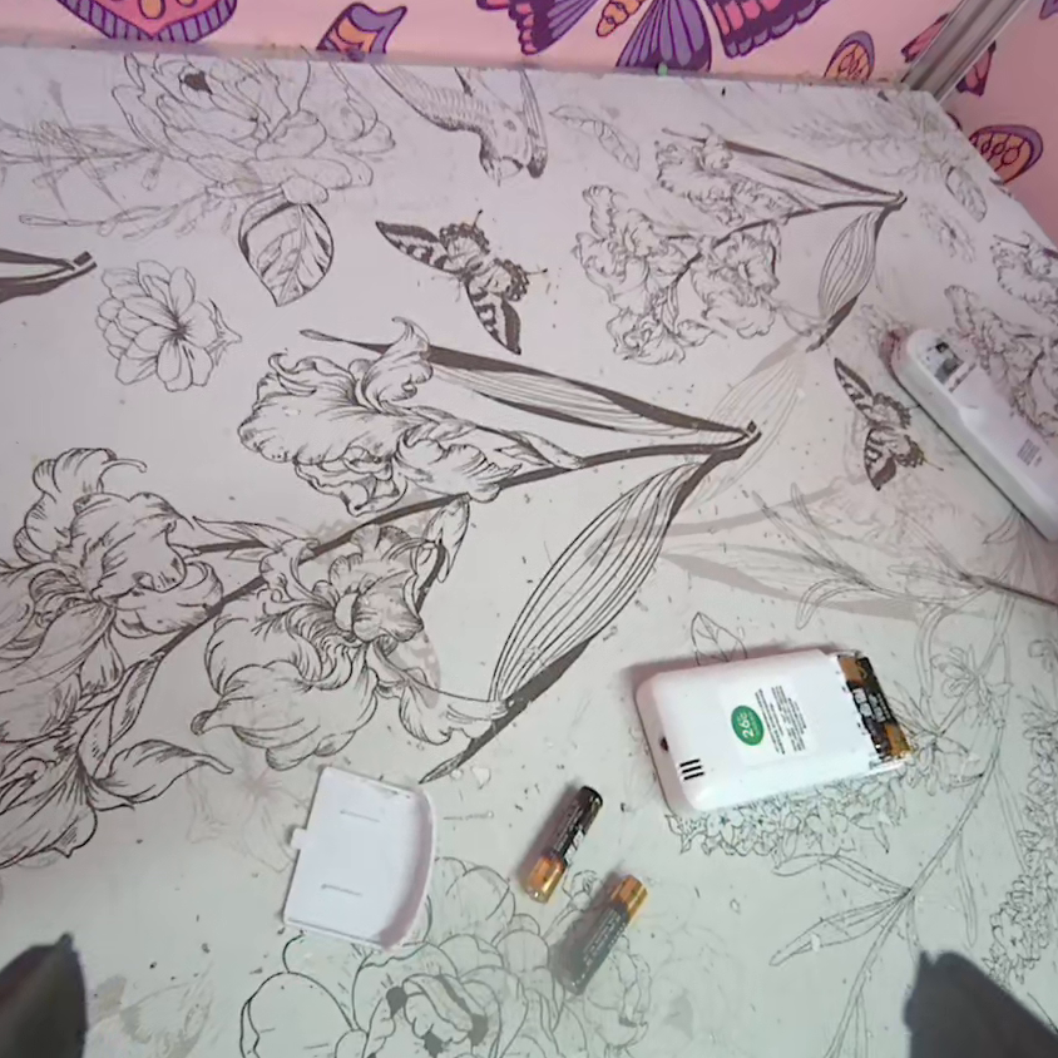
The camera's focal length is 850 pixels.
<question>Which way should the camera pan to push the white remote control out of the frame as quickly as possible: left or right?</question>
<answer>left</answer>
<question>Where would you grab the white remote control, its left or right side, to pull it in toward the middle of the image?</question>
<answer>left</answer>
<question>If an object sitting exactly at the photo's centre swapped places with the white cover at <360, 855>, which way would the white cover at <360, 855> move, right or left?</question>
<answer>right</answer>
